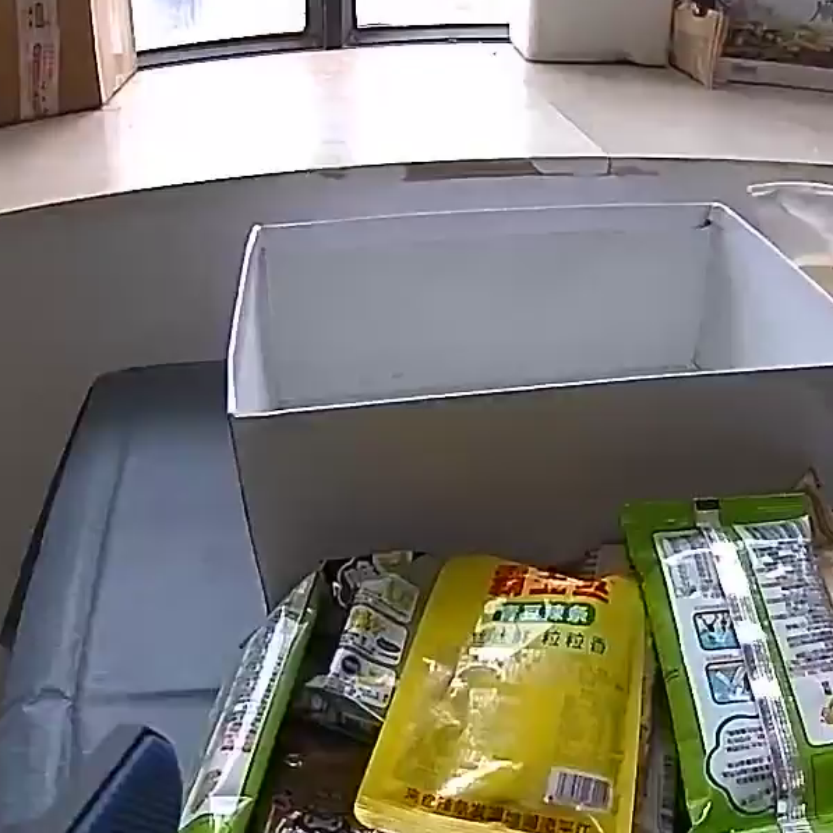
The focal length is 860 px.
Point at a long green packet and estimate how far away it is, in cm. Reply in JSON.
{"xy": [784, 759], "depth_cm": 25.9}
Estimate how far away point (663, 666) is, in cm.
29.7
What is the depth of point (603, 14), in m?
0.836
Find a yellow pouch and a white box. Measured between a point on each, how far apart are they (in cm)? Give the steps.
Yellow pouch: pixel (505, 752), depth ≈ 27.4 cm
White box: pixel (583, 413), depth ≈ 33.9 cm
Difference in the image plane ≈ 12.0 cm
Depth difference = 33.9 − 27.4 = 6.5 cm
Total distance = √(difference in the image plane² + depth difference²) = √(12.0² + 6.5²) = 13.6 cm
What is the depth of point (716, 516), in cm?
34.3
